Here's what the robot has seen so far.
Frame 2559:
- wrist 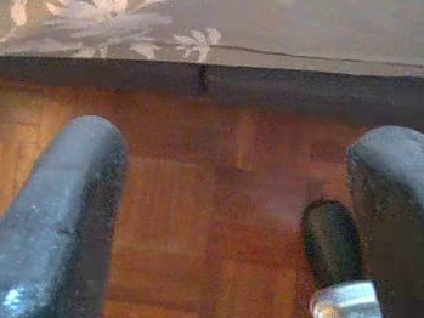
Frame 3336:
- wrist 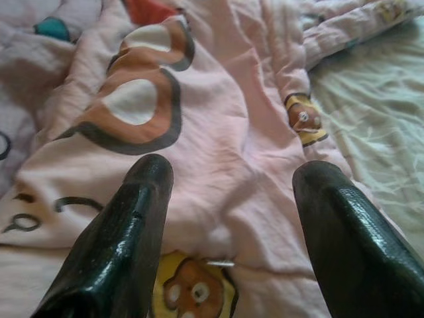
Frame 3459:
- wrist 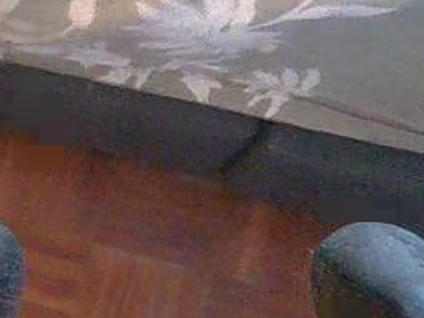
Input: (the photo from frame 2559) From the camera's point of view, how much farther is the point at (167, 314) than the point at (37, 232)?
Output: About 655 mm.
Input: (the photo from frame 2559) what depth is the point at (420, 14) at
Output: About 272 mm.
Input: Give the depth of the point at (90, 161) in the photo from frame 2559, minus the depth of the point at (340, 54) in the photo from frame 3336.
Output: -327 mm.
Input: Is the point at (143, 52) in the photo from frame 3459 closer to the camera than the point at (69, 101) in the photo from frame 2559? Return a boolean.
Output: True
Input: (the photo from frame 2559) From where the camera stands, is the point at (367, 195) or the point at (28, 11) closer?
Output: The point at (367, 195).
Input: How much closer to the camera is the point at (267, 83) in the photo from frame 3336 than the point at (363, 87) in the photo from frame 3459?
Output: 60 mm.
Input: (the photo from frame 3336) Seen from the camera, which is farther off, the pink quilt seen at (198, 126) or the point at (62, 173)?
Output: The pink quilt seen at (198, 126).
